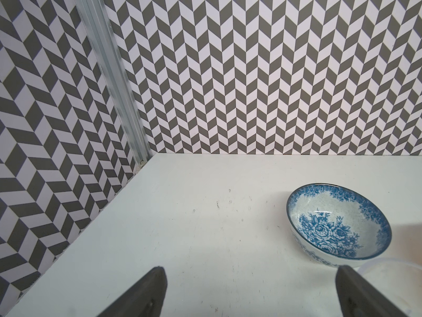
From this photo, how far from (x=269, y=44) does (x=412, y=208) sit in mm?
389

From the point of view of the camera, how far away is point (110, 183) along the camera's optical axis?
1.490 feet

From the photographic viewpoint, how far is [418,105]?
14.34 inches

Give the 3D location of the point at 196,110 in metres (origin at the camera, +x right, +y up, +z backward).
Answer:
(-0.032, 0.113, -0.464)

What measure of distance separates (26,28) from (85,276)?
332mm

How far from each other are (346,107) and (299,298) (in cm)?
42.0

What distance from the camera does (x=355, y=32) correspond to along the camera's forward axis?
0.330m

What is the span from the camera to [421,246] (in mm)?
194

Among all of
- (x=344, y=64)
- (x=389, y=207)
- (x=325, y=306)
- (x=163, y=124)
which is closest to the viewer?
(x=325, y=306)

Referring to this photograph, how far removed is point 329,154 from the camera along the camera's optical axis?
43.4 cm

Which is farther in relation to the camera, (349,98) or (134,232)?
(349,98)

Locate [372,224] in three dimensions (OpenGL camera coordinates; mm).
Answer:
(192, -73, -183)

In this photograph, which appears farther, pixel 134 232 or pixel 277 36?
pixel 277 36

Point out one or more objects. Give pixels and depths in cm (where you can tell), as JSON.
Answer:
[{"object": "blue flower bowl", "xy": [338, 228], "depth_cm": 21.5}, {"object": "white table", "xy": [193, 220], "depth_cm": 29.2}, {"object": "clear cup", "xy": [401, 276]}]

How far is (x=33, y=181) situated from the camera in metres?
0.305

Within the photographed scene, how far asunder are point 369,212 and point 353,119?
12.36 inches

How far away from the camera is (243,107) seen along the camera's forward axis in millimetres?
440

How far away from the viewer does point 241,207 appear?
30.2 cm
